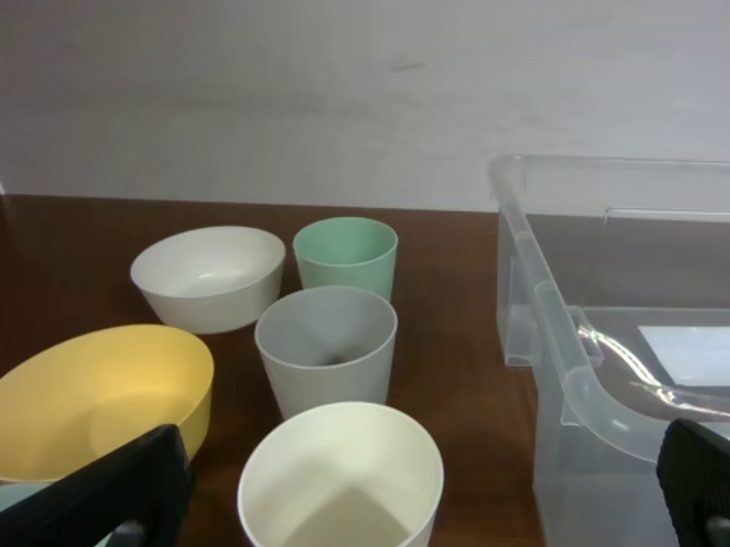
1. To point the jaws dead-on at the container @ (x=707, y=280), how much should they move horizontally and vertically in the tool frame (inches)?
Right 9.4 in, down 4.7 in.
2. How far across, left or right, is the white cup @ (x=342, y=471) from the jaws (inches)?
Left 1.6 in.
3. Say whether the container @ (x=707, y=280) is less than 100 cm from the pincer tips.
Yes.
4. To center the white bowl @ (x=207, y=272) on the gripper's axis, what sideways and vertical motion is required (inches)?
Left 8.1 in, down 4.9 in.
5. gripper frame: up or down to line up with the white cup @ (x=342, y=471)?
Down.
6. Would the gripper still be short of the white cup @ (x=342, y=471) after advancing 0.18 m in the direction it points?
No.
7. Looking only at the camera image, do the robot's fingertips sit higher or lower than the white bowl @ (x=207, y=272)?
Lower.
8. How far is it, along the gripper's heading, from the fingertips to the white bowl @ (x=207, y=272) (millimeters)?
335 mm.
